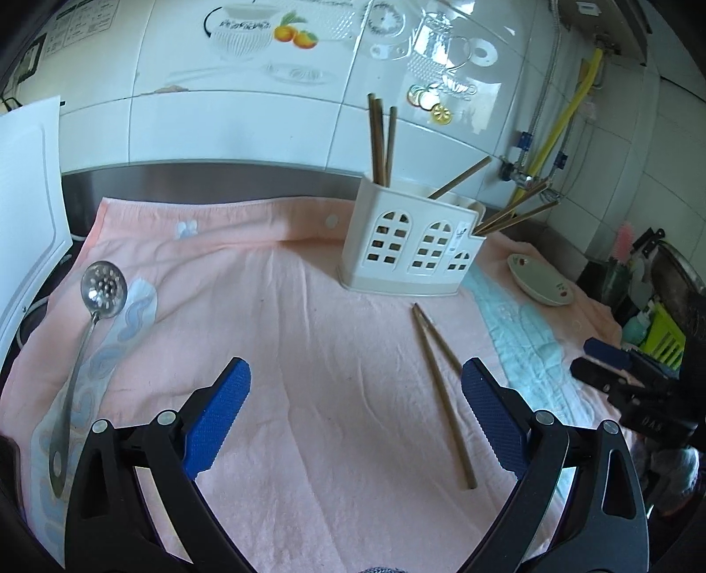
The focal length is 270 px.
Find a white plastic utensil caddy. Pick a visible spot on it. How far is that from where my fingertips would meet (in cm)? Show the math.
Where the fingertips would meet: at (355, 355), depth ~ 13.1 cm
White plastic utensil caddy: at (408, 243), depth ~ 32.4 cm
Forward = object depth - fingertip depth = 32.4 - 13.1 = 19.3 cm
Right of the fingertips ~ 6.4 cm
Down from the fingertips ~ -8.5 cm
Distance = sqrt(forward**2 + right**2 + down**2) = sqrt(19.3**2 + 6.4**2 + (-8.5)**2) = 22.0 cm
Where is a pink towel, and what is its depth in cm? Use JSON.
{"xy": [336, 468], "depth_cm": 17.1}
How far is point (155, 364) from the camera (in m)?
0.187
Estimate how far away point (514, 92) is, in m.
0.375
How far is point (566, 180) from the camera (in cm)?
55.8
